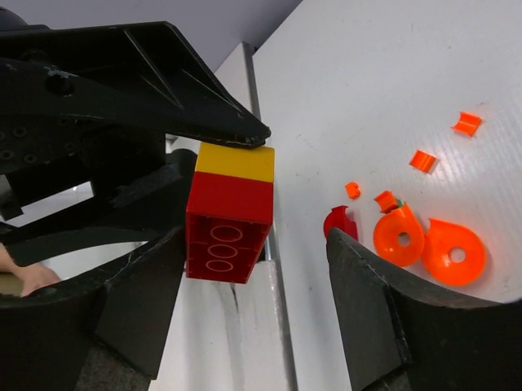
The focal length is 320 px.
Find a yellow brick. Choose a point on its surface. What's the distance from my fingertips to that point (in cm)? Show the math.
Where the fingertips would meet: pixel (256, 233), depth ≈ 14.9 cm
Yellow brick: pixel (216, 159), depth ≈ 12.8 cm
Ahead = object depth − fingertip depth = 12.8 − 14.9 = -2.1 cm
Right of the fingertips ≈ -1.5 cm
Down from the fingertips ≈ -3.2 cm
Total distance = √(ahead² + right² + down²) = √((-2.1)² + (-1.5)² + (-3.2)²) = 4.1 cm
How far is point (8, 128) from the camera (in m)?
0.135
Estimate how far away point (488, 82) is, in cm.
26.2
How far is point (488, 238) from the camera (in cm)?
24.6
